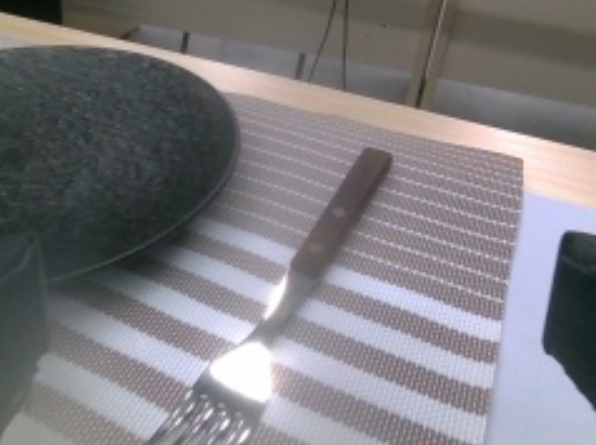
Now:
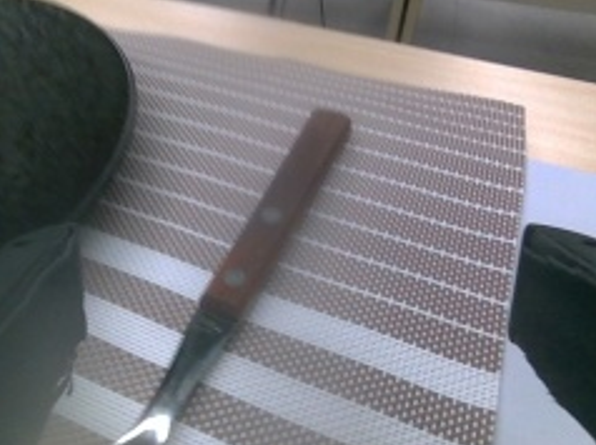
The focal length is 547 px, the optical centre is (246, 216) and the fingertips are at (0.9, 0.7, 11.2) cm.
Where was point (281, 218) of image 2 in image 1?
[345, 215]
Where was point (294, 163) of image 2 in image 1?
[350, 181]
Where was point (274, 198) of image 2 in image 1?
[339, 201]
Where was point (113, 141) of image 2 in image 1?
[227, 155]
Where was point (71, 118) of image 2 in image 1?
[189, 141]
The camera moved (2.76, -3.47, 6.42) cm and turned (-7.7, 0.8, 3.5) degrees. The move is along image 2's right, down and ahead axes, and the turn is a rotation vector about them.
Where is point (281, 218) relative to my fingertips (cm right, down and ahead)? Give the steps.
In image 1: (345, 215)
Lens distortion: small
Corrected for the turn = (345, 215) rotated by (7.7, -0.8, -3.5) degrees = (336, 135)
Parallax in y = 135 - 218 = -83 px
Pixels from centre = 135 - 216 = -81 px
Depth = (focal length · move down - pixels from centre · move ahead) / parallax = (547 · (-3.47) - (-81) · 6.42) / (-83) = (-1898.09 - (-520.02)) / (-83) = -1378.07 / (-83) = 16.6 cm
Right of the camera = (x - centre x) · depth / focal length = (281 - 246) · 16.6 / 547 = 1.1 cm
Down from the camera = (y - centre y) · depth / focal length = (218 - 216) · 16.6 / 547 = 0.1 cm
Offset = (right, down, depth) - fingertips = (1.1, 0.1, 16.6) - (0.9, 0.7, 11.2) = (0.2, -0.6, 5.4) cm
Would the fingertips close on that exact spot? no
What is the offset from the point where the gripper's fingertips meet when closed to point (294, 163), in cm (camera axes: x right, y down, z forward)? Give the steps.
In image 1: (350, 181)
Lens distortion: small
Corrected for the turn = (350, 181) rotated by (7.7, -0.8, -3.5) degrees = (339, 100)
Parallax in y = 100 - 163 = -63 px
Pixels from centre = 100 - 216 = -116 px
Depth = (focal length · move down - pixels from centre · move ahead) / parallax = (547 · (-3.47) - (-116) · 6.42) / (-63) = (-1898.09 - (-744.72)) / (-63) = -1153.37 / (-63) = 18.3 cm
Right of the camera = (x - centre x) · depth / focal length = (294 - 246) · 18.3 / 547 = 1.6 cm
Down from the camera = (y - centre y) · depth / focal length = (163 - 216) · 18.3 / 547 = -1.8 cm
Offset = (right, down, depth) - fingertips = (1.6, -1.8, 18.3) - (0.9, 0.7, 11.2) = (0.7, -2.5, 7.1) cm
Would the fingertips close on that exact spot? no
